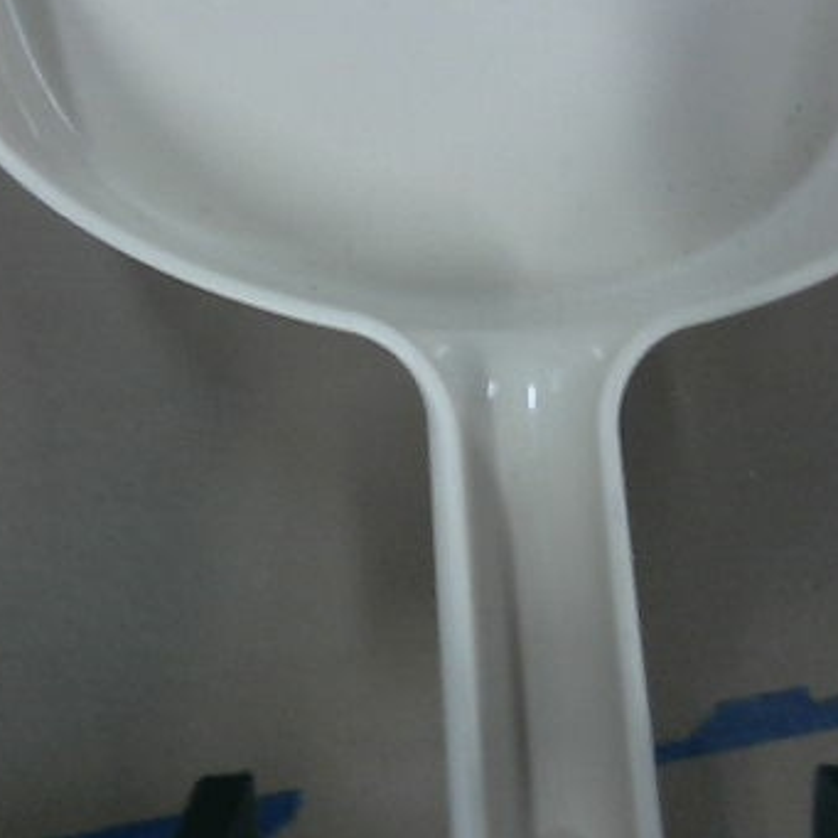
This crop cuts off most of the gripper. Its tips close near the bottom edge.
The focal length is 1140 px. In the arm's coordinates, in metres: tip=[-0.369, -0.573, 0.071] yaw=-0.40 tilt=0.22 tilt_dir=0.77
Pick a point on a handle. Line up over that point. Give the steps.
Handle: pixel (551, 787)
Where the gripper would land: (526, 814)
Error right in the picture ≈ 0.004 m
Error up in the picture ≈ 0.004 m
Picture right, in the arm's axes = (cos(yaw), sin(yaw)) = (cos(-0.40), sin(-0.40)) = (0.921, -0.389)
Picture up, in the arm's axes = (-sin(yaw), cos(yaw)) = (0.389, 0.921)
Move = error right × picture right + error up × picture up = 0.004 × (0.921, -0.389) + 0.004 × (0.389, 0.921) = (0.005, 0.002) m
New position = tip + move = (-0.369, -0.573) + (0.005, 0.002) = (-0.364, -0.571) m
Distance to move = √(0.005² + 0.002²) = 0.005 m
Lined up before moving (within 0.02 m)? 0.005 < 0.02, so yes
